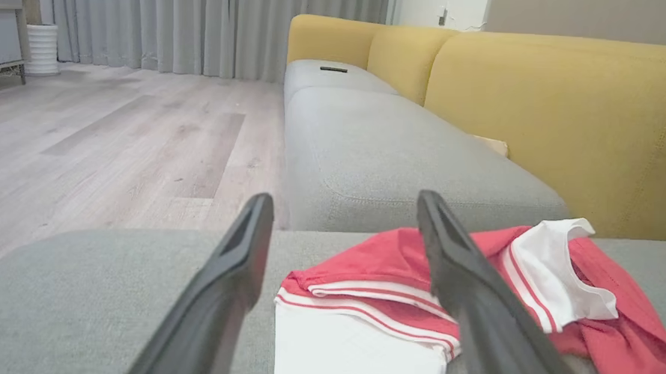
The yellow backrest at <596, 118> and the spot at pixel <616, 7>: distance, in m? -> 0.587 metres
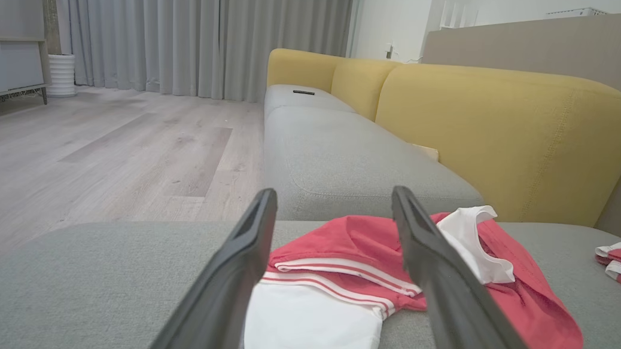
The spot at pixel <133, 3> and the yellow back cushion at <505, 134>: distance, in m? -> 3.760 metres
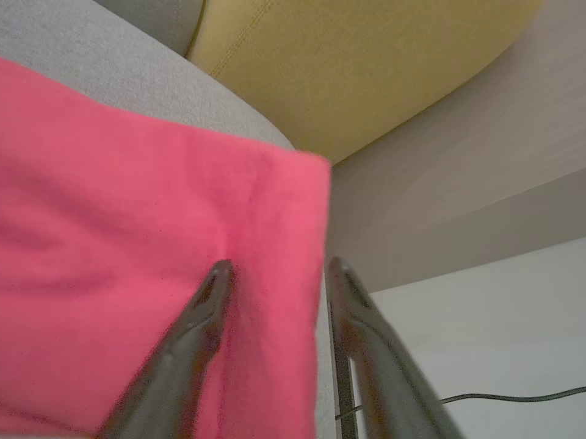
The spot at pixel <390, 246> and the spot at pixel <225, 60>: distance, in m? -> 0.365 metres
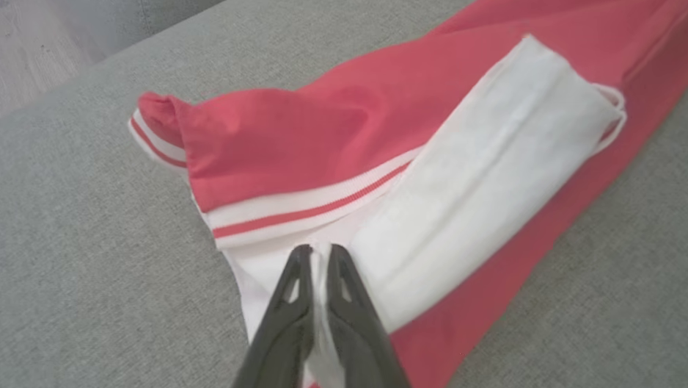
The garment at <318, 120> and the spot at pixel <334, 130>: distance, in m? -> 0.008 metres
